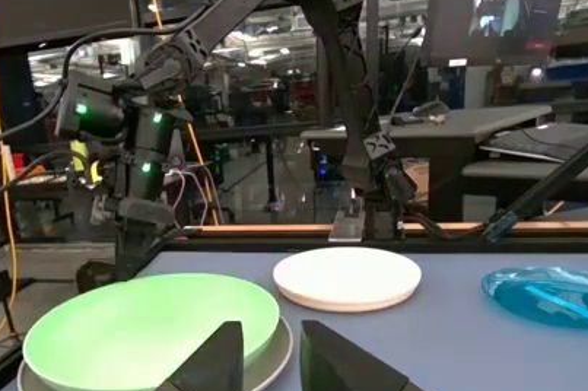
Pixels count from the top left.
**Question:** Does 10 cm of forward motion overshoot the large light green plate located at x=148, y=333, in terms of where the gripper's fingertips end up? (yes/no)
**Answer:** No

**Question:** As pictured, is the large light green plate located at x=148, y=333 to the right or the left of the gripper fingers?
**Answer:** Left

